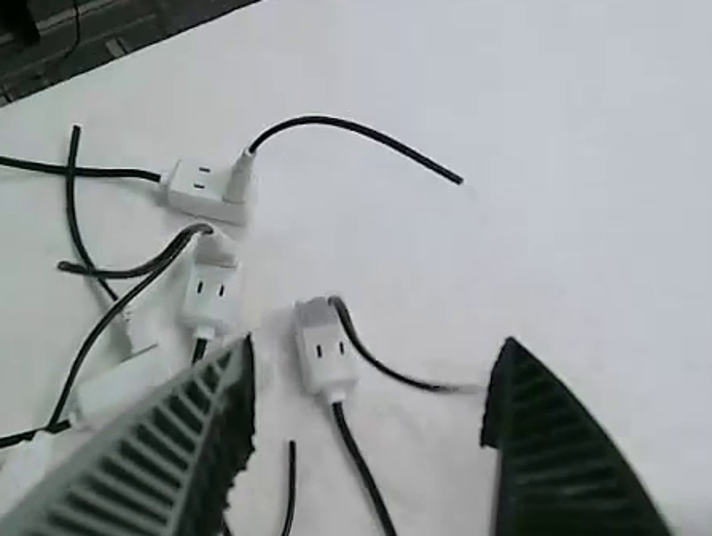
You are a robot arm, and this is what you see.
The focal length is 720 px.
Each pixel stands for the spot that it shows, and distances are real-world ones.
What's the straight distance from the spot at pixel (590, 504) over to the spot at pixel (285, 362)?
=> It comes to 30.5 centimetres.
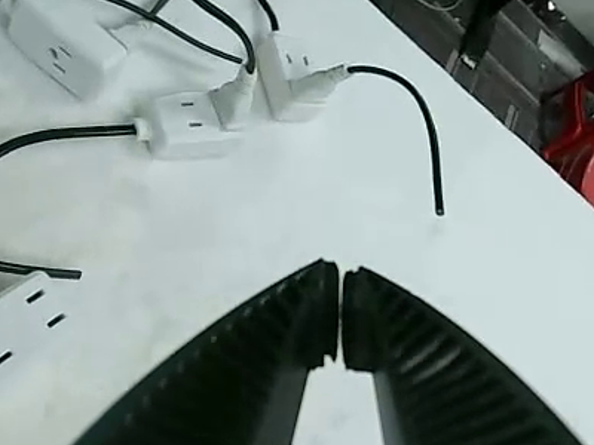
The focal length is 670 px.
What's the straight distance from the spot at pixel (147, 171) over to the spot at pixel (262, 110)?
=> It comes to 6.9 centimetres.
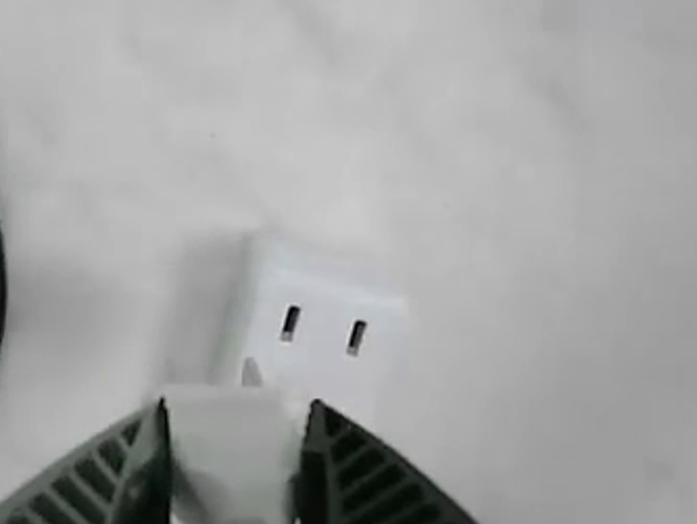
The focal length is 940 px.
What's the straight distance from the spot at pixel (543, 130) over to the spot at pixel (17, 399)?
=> It comes to 11.7 centimetres.
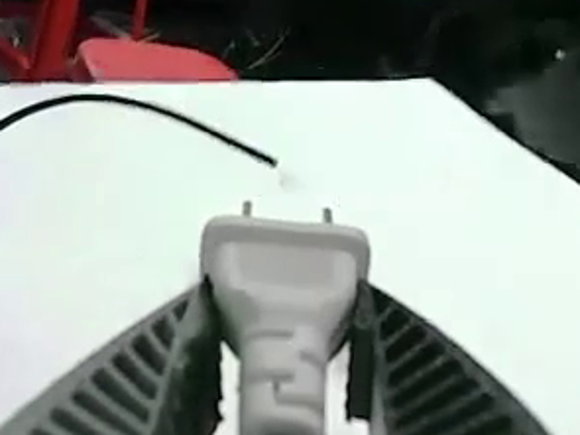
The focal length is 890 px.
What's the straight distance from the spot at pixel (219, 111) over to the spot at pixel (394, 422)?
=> It comes to 48.6 centimetres.
